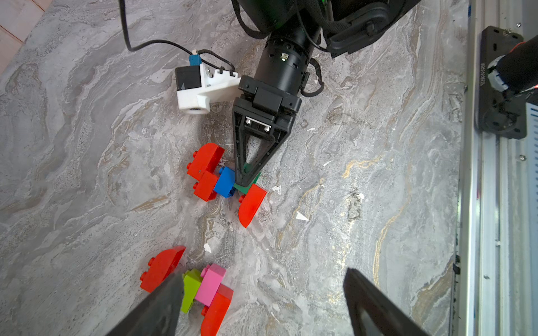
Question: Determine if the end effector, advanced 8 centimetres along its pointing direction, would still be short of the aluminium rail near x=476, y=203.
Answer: yes

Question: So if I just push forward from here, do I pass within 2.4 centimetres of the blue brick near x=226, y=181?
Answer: no

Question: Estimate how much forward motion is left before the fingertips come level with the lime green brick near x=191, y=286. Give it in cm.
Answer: 7.1 centimetres

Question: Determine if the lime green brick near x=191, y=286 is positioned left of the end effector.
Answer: yes

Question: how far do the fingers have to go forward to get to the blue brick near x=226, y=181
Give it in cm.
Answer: 13.7 centimetres

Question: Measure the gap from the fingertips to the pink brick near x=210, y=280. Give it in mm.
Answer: 145 millimetres

